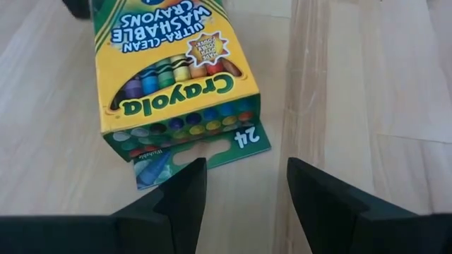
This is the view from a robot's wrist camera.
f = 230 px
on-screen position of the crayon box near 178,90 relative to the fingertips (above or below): above
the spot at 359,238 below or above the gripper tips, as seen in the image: below
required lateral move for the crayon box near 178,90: left
